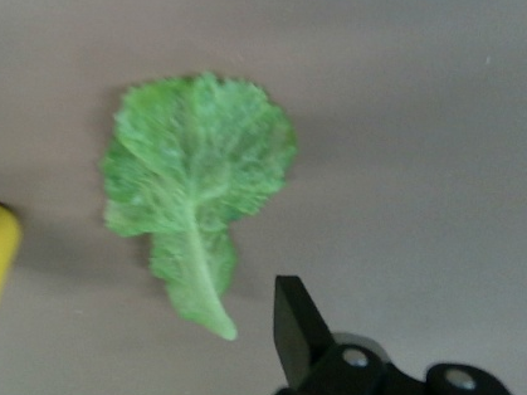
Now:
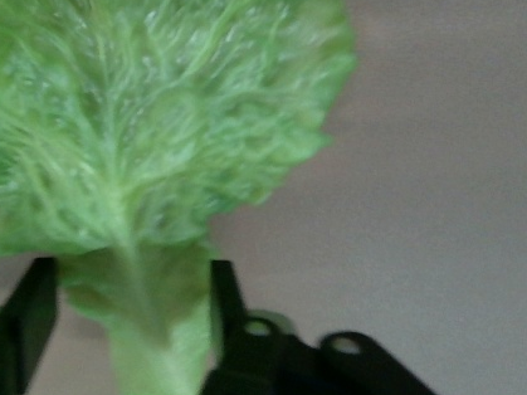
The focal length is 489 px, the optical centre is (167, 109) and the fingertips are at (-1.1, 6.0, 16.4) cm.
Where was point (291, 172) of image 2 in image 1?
[267, 198]
